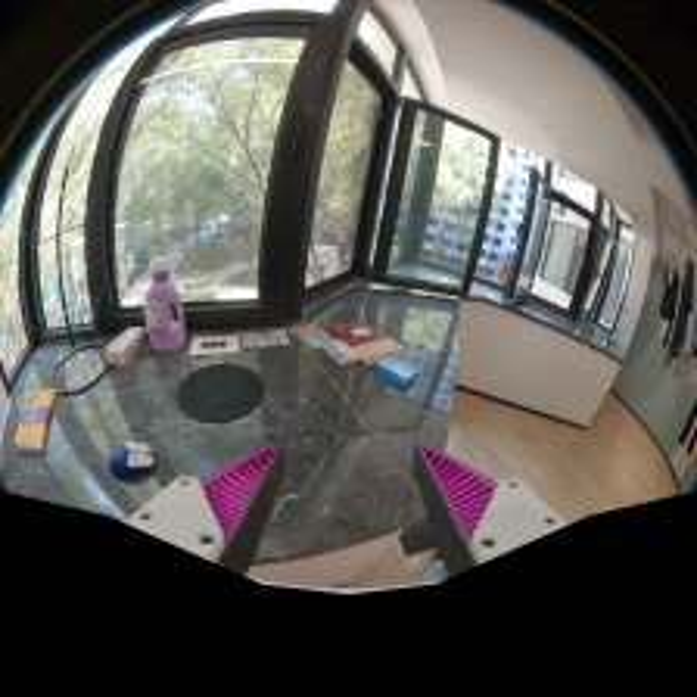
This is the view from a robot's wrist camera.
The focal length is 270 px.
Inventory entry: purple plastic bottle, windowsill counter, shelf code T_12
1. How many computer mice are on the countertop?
Just one
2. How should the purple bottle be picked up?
Keep it upright and grip it firmly around the body or by its handle so it doesn't tip or spill.
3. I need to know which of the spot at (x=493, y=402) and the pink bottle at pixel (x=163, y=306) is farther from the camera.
the spot at (x=493, y=402)
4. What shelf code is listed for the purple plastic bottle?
The listed shelf code is T_12.
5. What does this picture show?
A gripper with bright pink ribbed fingers faces a dark marbled countertop by large windows, with a purple bottle, a mouse, a round black mat and some small boxes on it.
